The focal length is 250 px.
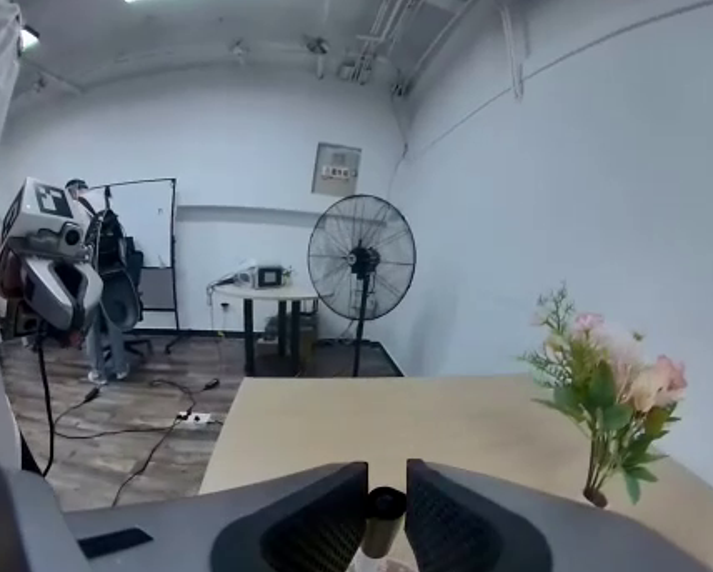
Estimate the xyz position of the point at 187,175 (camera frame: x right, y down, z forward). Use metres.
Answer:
(-1.796, -1.219, 2.448)

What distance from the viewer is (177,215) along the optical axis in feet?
8.26

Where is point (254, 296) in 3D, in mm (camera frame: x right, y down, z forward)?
(-718, 55, 1736)

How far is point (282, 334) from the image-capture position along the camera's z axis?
8.135 feet

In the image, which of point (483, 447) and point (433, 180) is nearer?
point (483, 447)

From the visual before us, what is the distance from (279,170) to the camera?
262.1 centimetres

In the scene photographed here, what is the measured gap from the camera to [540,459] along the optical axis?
0.33 m

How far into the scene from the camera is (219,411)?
1466mm

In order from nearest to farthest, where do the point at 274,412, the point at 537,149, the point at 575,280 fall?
the point at 274,412
the point at 575,280
the point at 537,149

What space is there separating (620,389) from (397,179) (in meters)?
2.96

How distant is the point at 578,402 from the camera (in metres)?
0.17

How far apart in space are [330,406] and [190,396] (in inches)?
66.35

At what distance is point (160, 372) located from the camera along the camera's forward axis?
184.6 cm

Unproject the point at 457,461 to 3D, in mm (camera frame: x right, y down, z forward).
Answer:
(172, 300, 345)

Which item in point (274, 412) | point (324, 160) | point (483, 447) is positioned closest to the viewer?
point (483, 447)

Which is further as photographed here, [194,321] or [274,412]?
[194,321]

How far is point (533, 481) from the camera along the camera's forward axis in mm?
281

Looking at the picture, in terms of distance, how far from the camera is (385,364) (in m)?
2.51

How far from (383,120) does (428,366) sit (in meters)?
2.67

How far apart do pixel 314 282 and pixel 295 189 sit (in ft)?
4.76

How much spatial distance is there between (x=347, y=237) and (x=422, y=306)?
0.80m

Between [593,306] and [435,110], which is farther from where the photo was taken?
[435,110]

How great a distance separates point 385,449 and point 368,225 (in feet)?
4.61
